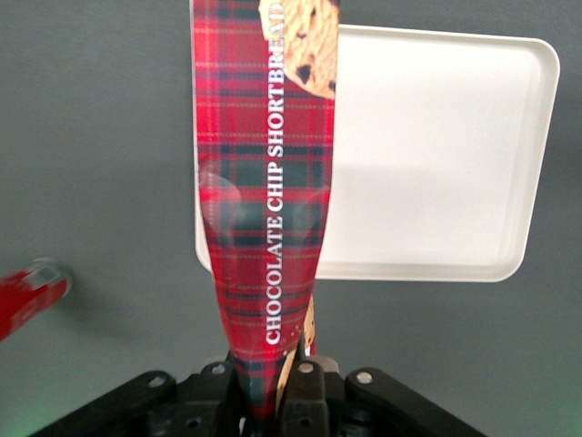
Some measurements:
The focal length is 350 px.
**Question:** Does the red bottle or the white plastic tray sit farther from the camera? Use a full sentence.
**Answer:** Comparing the red bottle with the white plastic tray, the object at greater depth is the white plastic tray.

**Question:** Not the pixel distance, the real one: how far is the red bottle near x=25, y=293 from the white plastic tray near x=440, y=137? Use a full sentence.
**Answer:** The red bottle near x=25, y=293 and the white plastic tray near x=440, y=137 sit about 45.7 cm from each other.

